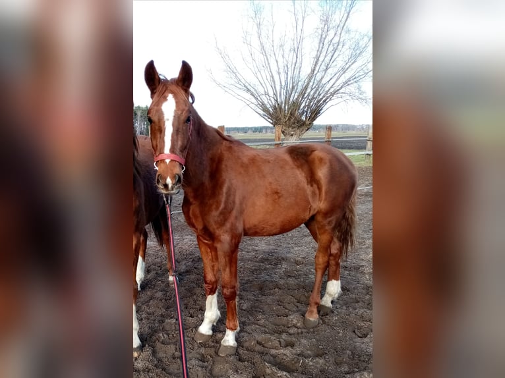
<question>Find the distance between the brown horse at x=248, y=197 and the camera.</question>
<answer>About 275.7 cm.</answer>
